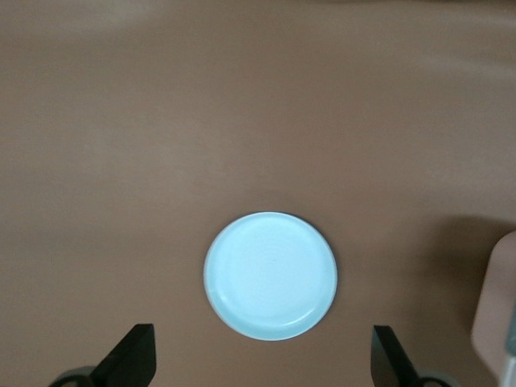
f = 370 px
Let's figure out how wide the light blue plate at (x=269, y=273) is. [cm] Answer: approx. 18.8 cm
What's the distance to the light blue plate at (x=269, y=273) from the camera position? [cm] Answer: approx. 53.4 cm
